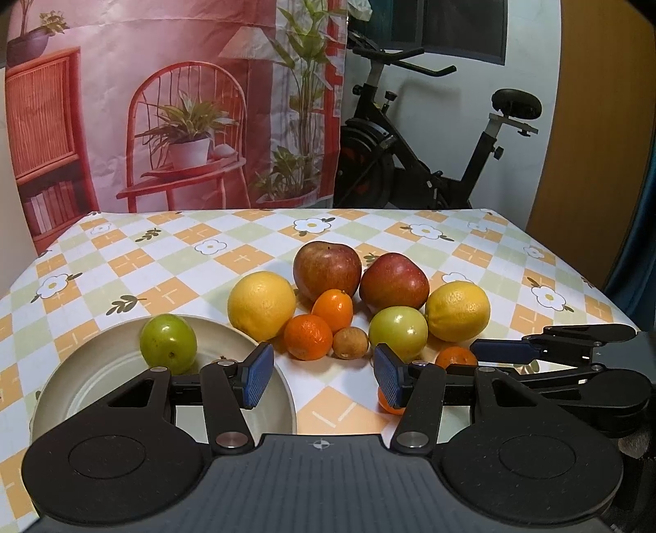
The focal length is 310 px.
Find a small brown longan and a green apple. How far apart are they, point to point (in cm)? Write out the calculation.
Small brown longan: pixel (349, 343), depth ≈ 23.5 cm
Green apple: pixel (399, 326), depth ≈ 22.7 cm
Difference in the image plane ≈ 4.0 cm
Depth difference = 23.5 - 22.7 = 0.8 cm
Total distance = √(difference in the image plane² + depth difference²) = √(4.0² + 0.8²) = 4.1 cm
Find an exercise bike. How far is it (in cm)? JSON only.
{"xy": [367, 180], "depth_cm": 138.2}
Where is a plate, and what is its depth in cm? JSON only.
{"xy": [110, 359], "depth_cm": 20.4}
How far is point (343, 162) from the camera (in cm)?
140.6
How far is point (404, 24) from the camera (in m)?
1.259
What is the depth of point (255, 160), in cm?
101.6
